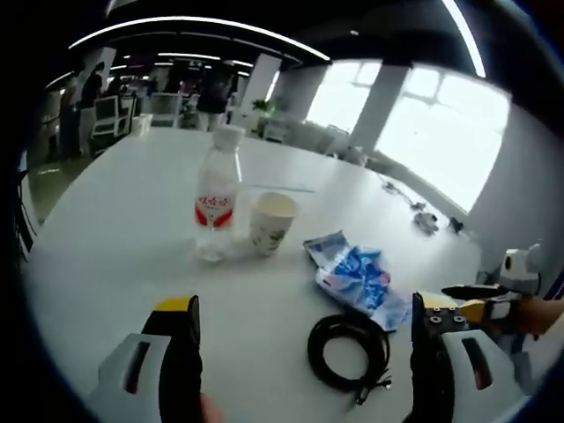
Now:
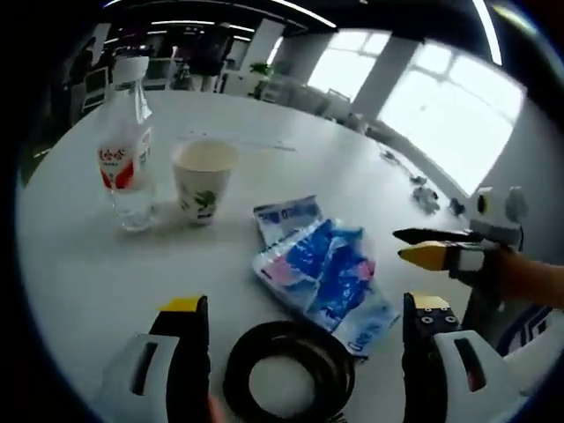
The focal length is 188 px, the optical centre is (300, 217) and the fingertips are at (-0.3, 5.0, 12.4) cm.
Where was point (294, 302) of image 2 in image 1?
[347, 299]
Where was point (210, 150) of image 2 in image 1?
[274, 200]
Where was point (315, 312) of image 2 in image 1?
[359, 305]
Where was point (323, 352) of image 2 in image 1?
[367, 331]
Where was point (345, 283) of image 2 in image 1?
[372, 288]
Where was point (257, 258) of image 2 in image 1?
[317, 274]
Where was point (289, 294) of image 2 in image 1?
[343, 295]
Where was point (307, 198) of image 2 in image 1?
[337, 233]
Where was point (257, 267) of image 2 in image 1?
[319, 279]
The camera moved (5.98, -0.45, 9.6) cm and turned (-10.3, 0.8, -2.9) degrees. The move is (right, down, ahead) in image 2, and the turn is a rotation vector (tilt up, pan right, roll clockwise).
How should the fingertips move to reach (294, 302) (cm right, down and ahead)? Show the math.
Same point in image 1: (347, 299)
Lens distortion: too large to triangulate
Depth by eye ≈ 15.0 cm
Right of the camera ≈ -0.5 cm
Down from the camera ≈ 7.3 cm
Offset = (right, down, depth) - fingertips = (-0.5, 7.3, 15.0) - (-0.3, 5.0, 12.4) = (-0.2, 2.3, 2.6) cm
Would the fingertips close on that exact spot? no
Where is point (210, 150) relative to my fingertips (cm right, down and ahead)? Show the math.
Same point in image 1: (274, 200)
Lens distortion: too large to triangulate
Depth by eye ≈ 18.6 cm
Right of the camera ≈ -10.3 cm
Down from the camera ≈ -7.7 cm
Offset = (right, down, depth) - fingertips = (-10.3, -7.7, 18.6) - (-0.3, 5.0, 12.4) = (-10.0, -12.7, 6.2) cm
Would the fingertips close on that exact spot? no
